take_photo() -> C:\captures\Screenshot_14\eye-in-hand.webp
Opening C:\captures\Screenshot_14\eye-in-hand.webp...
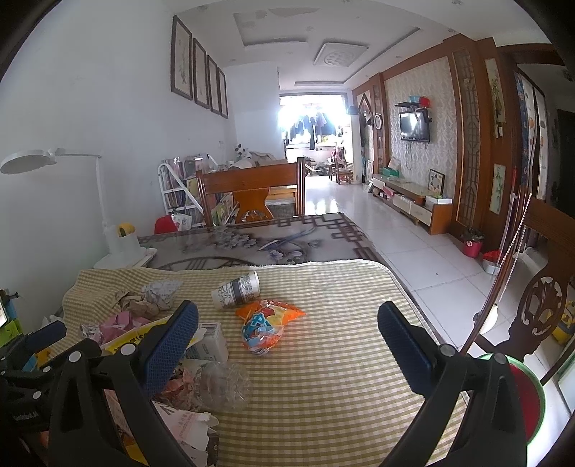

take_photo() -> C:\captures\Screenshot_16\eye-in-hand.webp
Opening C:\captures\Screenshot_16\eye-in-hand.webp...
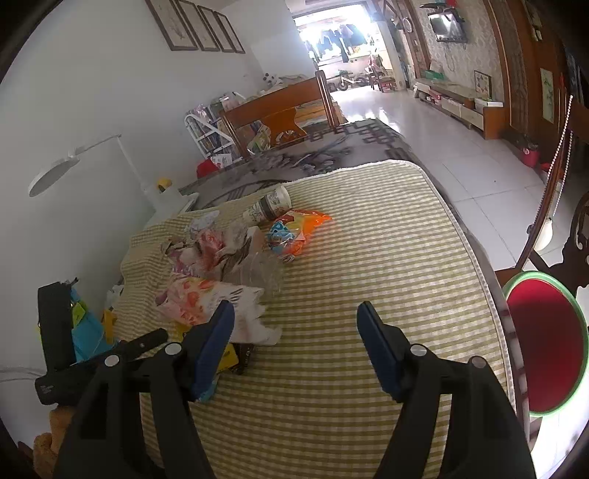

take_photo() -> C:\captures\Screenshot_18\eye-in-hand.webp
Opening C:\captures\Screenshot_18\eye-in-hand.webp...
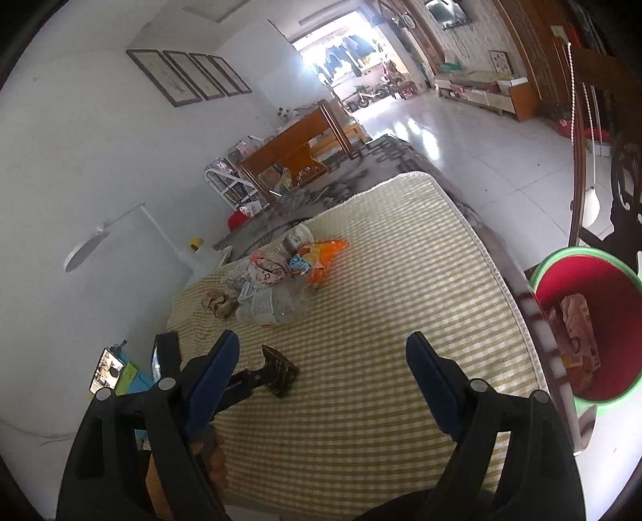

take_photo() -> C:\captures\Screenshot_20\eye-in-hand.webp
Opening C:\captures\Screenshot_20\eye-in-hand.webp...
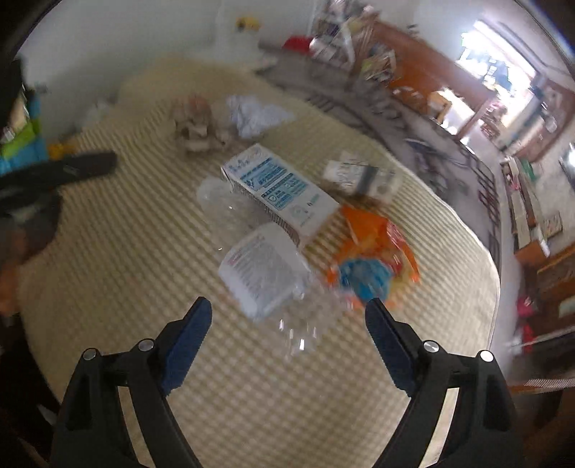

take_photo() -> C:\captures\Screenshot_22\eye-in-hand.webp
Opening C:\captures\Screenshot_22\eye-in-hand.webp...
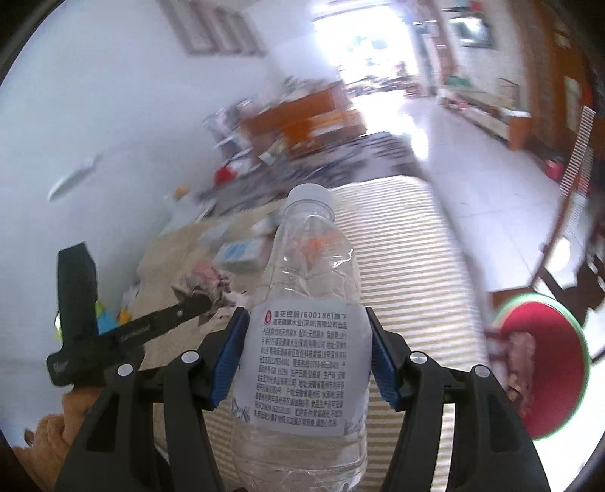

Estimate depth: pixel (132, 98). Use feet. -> 2.1
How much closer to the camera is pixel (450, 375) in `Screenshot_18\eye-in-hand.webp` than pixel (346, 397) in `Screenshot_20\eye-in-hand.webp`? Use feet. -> 0.3
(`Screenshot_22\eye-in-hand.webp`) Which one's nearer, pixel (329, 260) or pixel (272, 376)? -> pixel (272, 376)
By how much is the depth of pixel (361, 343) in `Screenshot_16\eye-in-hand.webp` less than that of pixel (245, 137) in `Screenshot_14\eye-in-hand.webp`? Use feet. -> 10.3
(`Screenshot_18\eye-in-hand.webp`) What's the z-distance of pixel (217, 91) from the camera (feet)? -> 5.7
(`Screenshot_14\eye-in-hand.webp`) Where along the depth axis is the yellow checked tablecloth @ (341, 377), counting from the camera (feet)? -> 0.8
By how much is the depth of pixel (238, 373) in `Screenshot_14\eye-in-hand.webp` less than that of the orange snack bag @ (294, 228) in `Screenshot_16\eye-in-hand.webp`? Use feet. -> 0.3
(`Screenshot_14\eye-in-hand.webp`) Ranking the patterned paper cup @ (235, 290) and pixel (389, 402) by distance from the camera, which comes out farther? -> patterned paper cup @ (235, 290)
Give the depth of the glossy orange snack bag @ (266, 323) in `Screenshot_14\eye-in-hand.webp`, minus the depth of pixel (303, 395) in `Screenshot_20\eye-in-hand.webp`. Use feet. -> 0.3
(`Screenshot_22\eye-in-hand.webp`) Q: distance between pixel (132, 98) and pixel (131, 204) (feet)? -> 1.7
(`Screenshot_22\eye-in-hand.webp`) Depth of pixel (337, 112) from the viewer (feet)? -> 2.3
